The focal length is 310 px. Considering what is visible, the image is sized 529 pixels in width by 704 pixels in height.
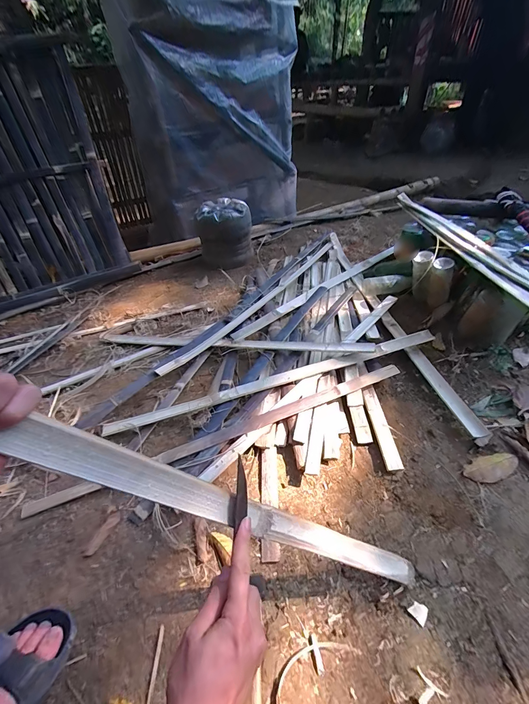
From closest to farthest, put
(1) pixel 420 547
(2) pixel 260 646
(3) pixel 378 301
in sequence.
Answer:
1. (2) pixel 260 646
2. (1) pixel 420 547
3. (3) pixel 378 301

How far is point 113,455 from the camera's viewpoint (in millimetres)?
260

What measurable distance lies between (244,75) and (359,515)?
1922 millimetres

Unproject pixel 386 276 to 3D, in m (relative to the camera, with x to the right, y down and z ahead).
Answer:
(0.424, -0.263, 1.083)

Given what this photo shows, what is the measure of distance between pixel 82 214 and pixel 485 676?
1.775m

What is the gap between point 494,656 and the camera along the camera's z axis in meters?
0.452

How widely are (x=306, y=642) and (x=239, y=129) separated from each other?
2057 millimetres

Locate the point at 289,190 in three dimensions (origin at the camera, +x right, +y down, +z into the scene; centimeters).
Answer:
(15.6, -100.9, 193.7)

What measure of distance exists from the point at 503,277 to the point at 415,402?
1.284ft

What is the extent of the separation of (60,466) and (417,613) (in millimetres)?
565

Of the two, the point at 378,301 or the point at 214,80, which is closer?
the point at 378,301

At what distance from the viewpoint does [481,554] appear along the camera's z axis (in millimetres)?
541

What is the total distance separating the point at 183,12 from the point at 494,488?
191.0cm

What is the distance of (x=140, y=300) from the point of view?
130.5 centimetres

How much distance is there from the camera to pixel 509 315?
2.691 ft

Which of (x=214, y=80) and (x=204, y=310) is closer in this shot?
(x=204, y=310)

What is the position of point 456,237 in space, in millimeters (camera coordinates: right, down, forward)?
(631, -378, 1020)

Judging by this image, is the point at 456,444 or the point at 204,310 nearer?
the point at 456,444

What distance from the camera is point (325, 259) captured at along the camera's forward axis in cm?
132.2

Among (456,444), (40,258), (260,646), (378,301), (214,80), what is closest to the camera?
(260,646)

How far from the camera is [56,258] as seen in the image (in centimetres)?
135.2

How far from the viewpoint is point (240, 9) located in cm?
140.0

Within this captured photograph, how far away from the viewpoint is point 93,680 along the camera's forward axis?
0.453m
